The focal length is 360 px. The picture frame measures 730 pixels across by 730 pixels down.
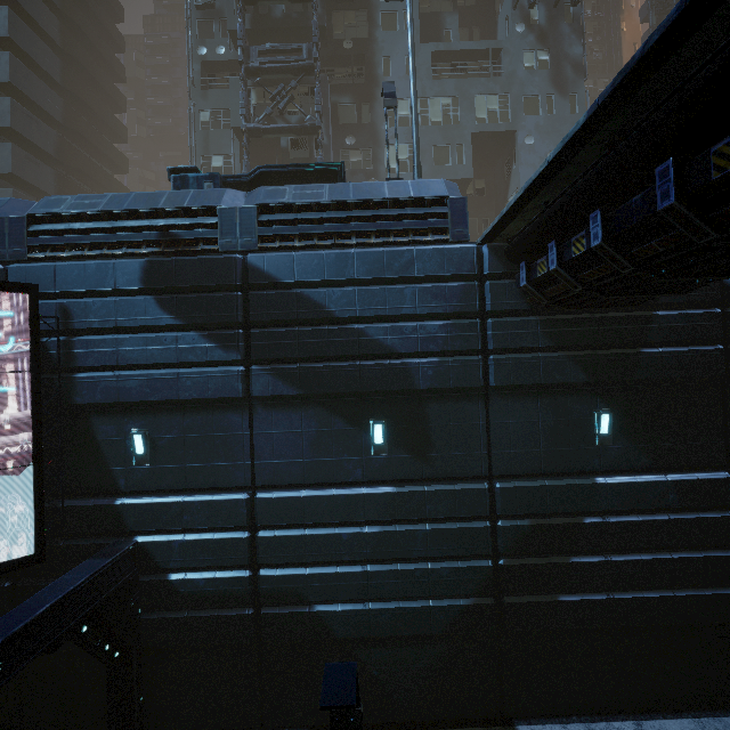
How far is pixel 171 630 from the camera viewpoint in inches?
352

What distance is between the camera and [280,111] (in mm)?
21297

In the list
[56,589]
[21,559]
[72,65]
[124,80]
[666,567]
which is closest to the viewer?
[56,589]

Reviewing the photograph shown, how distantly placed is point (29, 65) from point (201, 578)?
37.3 metres

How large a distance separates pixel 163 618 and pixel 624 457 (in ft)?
39.9

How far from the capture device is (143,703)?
913 centimetres

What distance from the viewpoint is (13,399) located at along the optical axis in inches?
357

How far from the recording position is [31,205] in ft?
33.8

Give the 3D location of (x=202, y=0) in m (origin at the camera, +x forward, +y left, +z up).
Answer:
(23.47, 10.45, 23.43)

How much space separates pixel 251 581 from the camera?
29.6ft

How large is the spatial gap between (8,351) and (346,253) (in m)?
8.91

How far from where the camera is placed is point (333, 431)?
926 centimetres

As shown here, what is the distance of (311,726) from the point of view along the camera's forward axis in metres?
9.18

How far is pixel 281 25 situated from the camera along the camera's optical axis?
2227cm

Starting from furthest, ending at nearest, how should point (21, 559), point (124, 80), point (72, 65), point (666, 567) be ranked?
point (124, 80)
point (72, 65)
point (666, 567)
point (21, 559)

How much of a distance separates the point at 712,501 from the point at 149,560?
13.9 m

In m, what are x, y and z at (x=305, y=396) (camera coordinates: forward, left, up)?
(9.13, 1.50, -0.78)

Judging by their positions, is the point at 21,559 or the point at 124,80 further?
the point at 124,80

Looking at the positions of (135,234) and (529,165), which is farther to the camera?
(529,165)

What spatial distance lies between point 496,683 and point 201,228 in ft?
45.6

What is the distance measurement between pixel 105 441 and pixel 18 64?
31.4 m

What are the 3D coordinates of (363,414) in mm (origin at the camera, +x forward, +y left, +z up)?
(9266, 43, -1260)

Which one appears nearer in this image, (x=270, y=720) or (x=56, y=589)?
(x=56, y=589)
